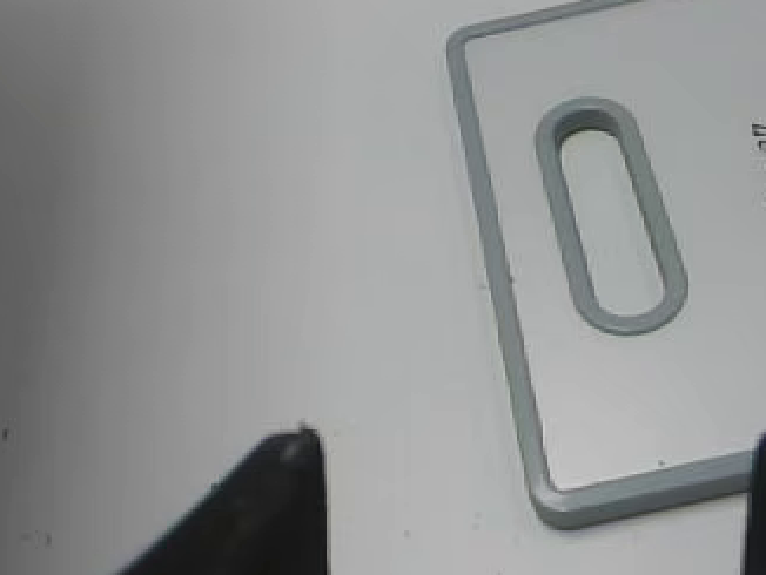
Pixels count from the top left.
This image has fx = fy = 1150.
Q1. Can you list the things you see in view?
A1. Grey-rimmed white board, white surface, black gripper fingers

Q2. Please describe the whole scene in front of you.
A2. A white board with a grey rim and a rounded slot near one end lies on a pale surface, running out of view on the right. The surface has a few small dark specks and is shadowed on the left. Dark gripper fingers show at the bottom left and the lower right edge.

Q3. Could you estimate how far the slot handle seen at (614, 217) is from the camera in cm?
A3. 40.8

Q4. In this picture, the slot handle seen at (614, 217) is left of the gripper or right?
A4. right

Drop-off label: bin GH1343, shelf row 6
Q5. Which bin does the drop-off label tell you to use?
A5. GH1343

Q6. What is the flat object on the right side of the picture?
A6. A white board with grey edging, possibly a cutting board

